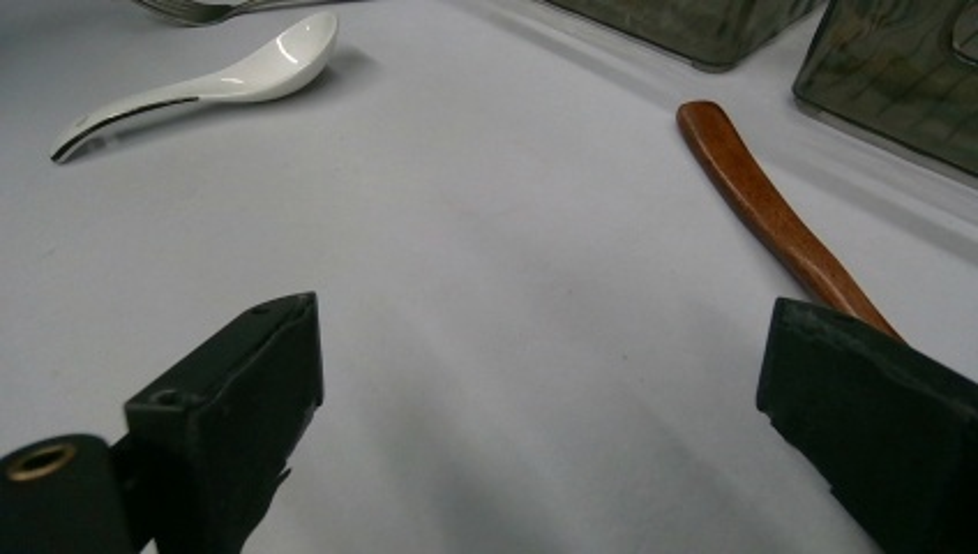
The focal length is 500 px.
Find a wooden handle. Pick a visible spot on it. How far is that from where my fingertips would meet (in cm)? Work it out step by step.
Where the fingertips would meet: at (528, 306), depth ≈ 11.2 cm
Wooden handle: at (718, 146), depth ≈ 16.7 cm
Ahead = object depth − fingertip depth = 16.7 − 11.2 = 5.5 cm
Right of the fingertips ≈ 6.8 cm
Down from the fingertips ≈ -5.0 cm
Straight-line distance = √(ahead² + right² + down²) = √(5.5² + 6.8² + (-5.0)²) = 10.1 cm
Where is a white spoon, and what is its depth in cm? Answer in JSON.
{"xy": [280, 68], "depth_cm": 21.7}
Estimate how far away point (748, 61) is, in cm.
20.2
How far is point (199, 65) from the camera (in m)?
0.253
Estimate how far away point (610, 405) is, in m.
0.124
